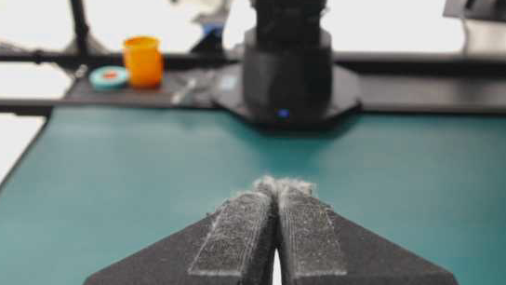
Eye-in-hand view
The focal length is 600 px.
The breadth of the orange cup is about 0.056m.
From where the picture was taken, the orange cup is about 0.913m away.
